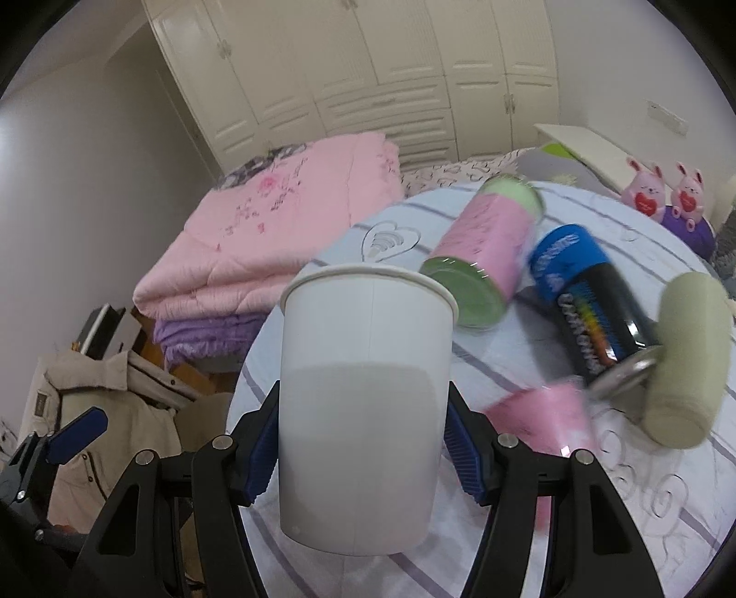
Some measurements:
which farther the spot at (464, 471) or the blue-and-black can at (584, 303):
blue-and-black can at (584, 303)
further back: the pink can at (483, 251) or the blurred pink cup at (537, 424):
pink can
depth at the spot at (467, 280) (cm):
16.3
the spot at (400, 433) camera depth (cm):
7.8
